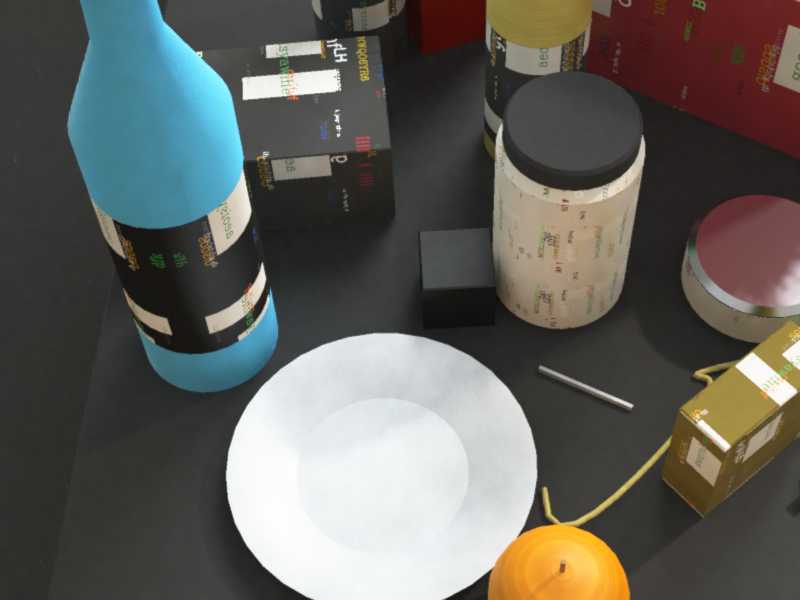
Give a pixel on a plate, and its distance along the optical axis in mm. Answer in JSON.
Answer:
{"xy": [381, 470], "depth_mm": 724}

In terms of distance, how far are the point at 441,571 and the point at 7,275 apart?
47.78 inches

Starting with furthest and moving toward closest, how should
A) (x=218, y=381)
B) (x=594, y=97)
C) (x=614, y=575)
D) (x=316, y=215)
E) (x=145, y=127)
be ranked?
(x=316, y=215) > (x=218, y=381) > (x=594, y=97) > (x=614, y=575) > (x=145, y=127)

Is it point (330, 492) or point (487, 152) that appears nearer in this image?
point (330, 492)

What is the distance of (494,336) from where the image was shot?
773 mm

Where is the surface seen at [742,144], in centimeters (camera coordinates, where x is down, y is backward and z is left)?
(-9.6, -84.5, -21.2)

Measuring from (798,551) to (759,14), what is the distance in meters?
0.30

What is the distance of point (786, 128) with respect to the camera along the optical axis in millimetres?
823

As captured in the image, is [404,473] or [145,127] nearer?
[145,127]

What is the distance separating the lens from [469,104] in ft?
2.86

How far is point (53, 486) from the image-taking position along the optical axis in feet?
5.21

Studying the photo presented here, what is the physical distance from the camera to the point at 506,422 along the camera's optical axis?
2.385 ft

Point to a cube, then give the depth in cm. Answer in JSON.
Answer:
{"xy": [457, 278], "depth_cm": 74.7}

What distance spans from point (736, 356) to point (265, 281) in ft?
0.86

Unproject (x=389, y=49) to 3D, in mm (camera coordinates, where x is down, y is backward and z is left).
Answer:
(-161, -880, 7)

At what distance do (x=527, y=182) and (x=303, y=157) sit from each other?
14.9 cm

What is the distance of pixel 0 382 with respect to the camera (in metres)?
1.67

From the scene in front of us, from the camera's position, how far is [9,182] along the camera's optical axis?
6.071 feet

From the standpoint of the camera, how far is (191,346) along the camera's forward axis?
2.363 feet
